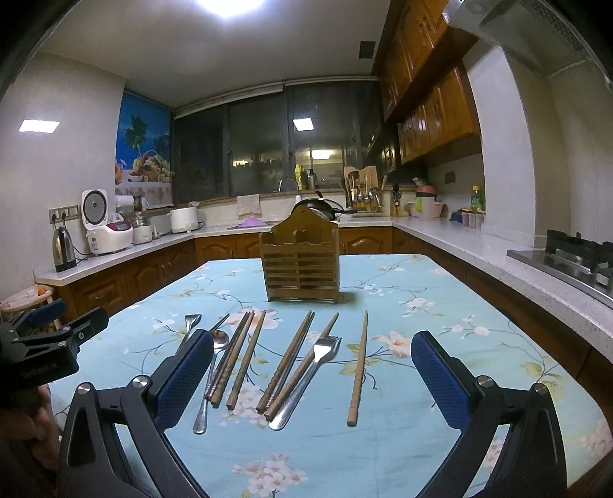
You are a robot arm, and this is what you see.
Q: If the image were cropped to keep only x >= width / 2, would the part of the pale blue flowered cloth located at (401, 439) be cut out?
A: no
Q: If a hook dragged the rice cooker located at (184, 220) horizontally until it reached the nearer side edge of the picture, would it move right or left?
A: left
